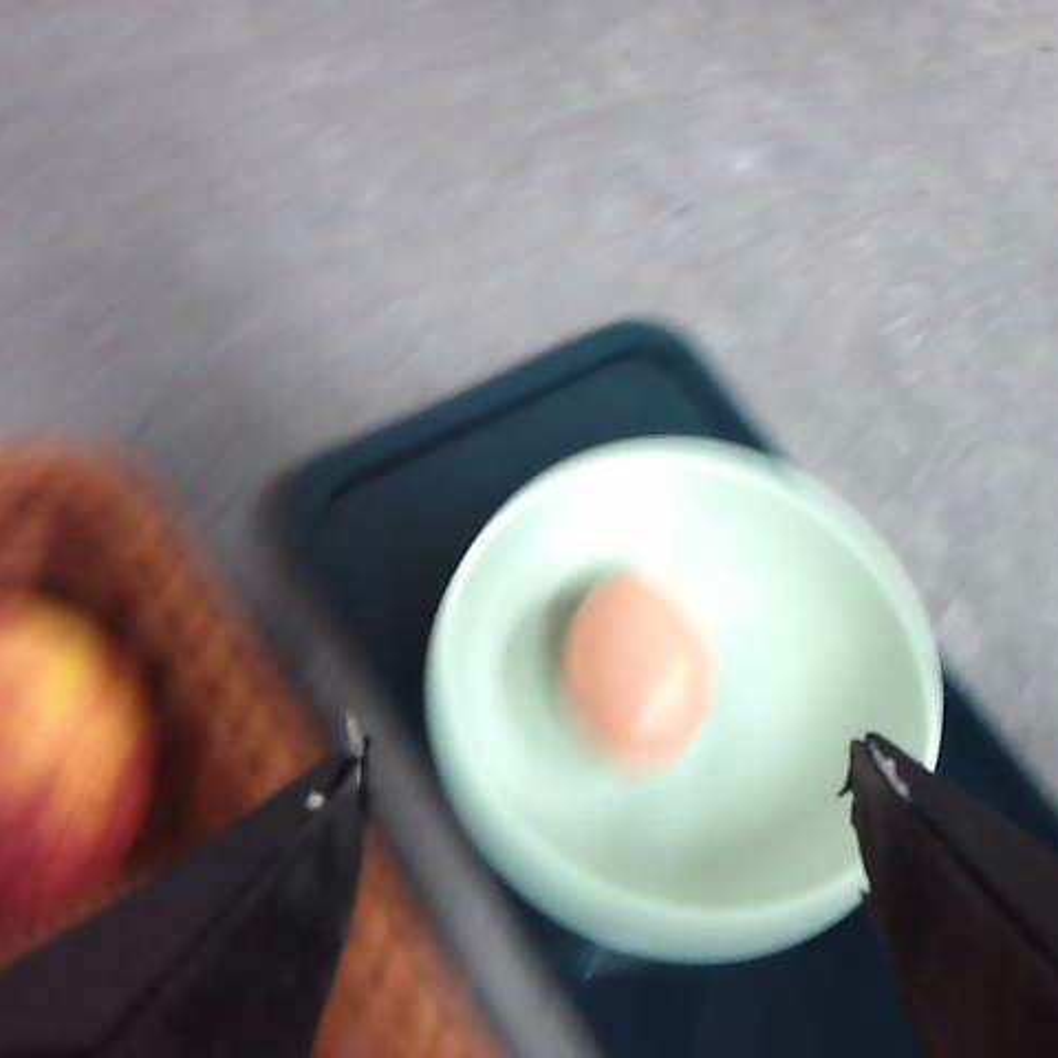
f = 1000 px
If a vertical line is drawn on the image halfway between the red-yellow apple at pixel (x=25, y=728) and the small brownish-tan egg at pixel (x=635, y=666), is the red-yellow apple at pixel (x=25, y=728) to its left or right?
left
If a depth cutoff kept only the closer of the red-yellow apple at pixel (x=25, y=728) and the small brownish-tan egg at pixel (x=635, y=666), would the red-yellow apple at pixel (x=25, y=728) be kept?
yes
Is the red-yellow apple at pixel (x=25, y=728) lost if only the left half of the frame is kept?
no
